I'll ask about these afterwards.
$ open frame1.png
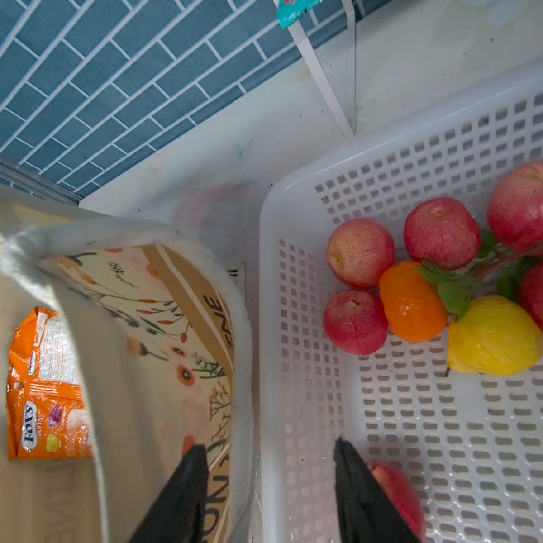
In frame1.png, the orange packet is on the left.
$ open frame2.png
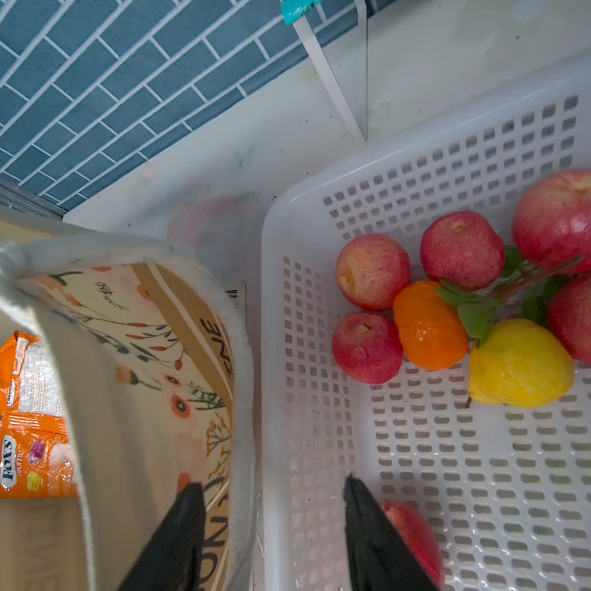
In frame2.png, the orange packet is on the left.
